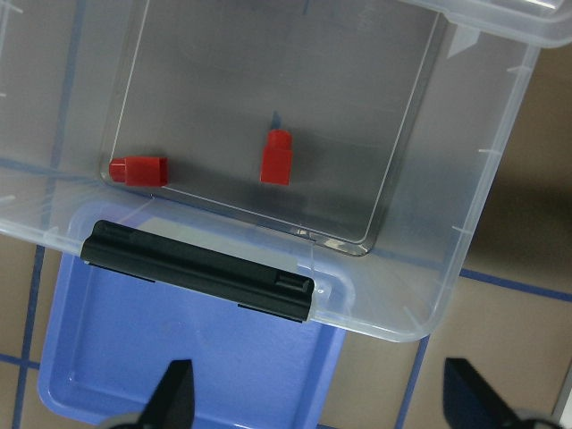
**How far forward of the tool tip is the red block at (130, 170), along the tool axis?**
11.4 in

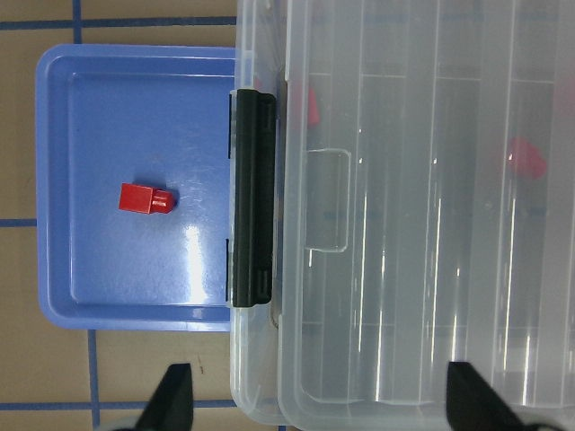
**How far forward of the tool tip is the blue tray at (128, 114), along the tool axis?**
14.3 in

